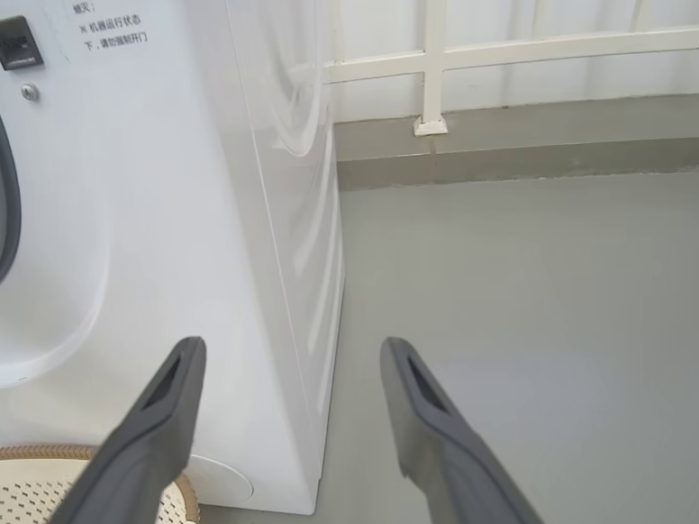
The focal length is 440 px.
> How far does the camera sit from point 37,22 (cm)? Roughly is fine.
17 cm
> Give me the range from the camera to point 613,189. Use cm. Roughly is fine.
84 cm
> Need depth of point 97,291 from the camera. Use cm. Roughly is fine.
26 cm
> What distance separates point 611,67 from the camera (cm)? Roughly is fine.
96 cm
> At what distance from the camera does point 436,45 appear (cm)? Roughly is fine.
84 cm
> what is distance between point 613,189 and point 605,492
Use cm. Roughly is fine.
56 cm
